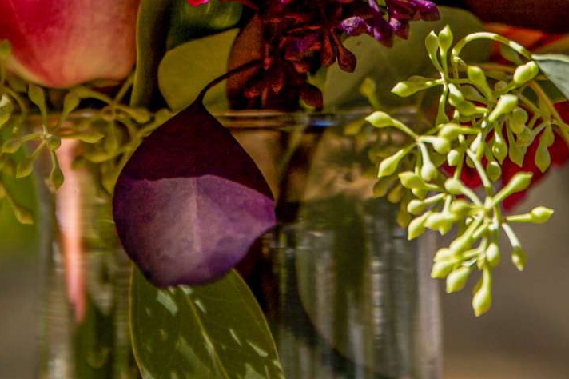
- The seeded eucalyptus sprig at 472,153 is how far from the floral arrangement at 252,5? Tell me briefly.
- Approximately 2.3 inches.
